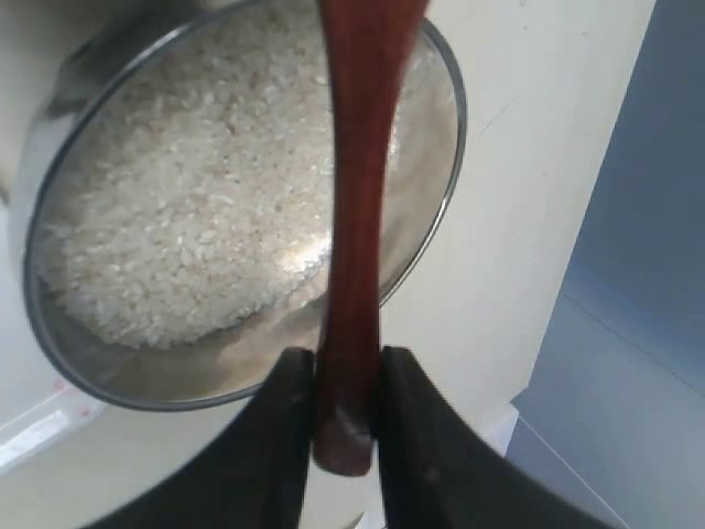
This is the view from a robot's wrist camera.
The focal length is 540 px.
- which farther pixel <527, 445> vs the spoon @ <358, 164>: pixel <527, 445>
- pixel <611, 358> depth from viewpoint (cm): 88
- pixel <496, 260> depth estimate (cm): 40
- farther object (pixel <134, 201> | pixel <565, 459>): pixel <565, 459>
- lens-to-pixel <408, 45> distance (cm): 8
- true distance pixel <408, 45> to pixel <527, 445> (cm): 133
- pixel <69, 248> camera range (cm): 14
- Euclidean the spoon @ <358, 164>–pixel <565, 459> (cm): 123
